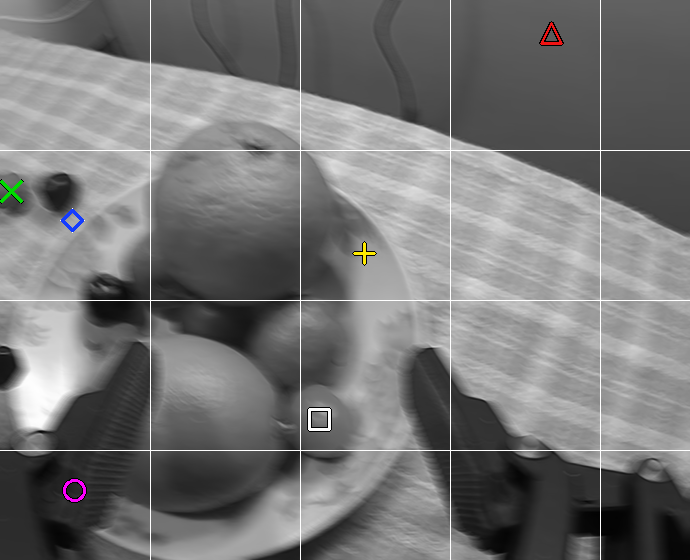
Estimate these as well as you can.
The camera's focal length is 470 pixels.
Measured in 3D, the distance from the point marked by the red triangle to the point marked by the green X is 43.2 cm.
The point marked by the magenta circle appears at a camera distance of 6.3 cm.
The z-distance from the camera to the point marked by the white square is 15.5 cm.
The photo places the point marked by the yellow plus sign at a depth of 19.6 cm.
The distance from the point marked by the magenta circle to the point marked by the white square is 9.9 cm.
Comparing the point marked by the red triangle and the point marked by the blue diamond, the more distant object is the point marked by the red triangle.
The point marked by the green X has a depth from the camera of 23.5 cm.
